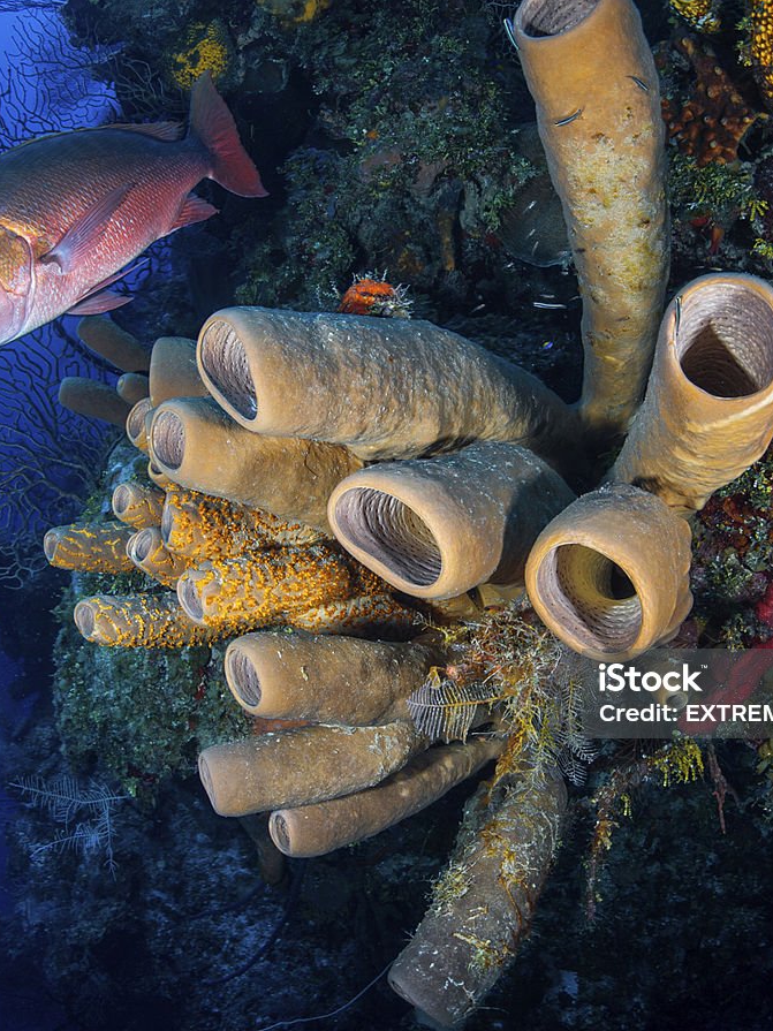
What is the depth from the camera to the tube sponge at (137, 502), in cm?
255.3
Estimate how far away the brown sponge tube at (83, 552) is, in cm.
291.8
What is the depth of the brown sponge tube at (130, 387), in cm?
343.9
